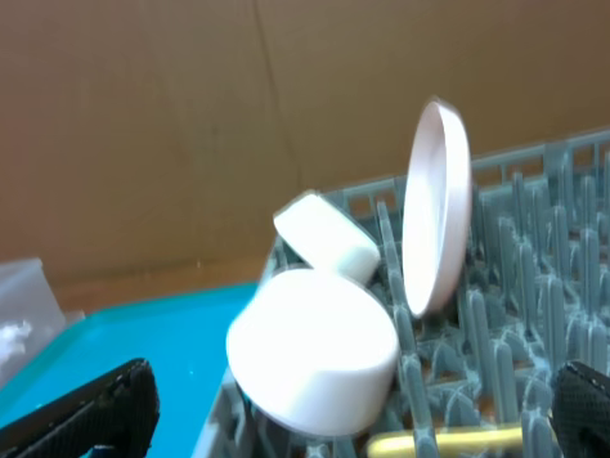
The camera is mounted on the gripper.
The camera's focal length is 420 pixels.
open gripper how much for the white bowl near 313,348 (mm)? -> 106
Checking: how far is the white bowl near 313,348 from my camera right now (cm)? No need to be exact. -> 24
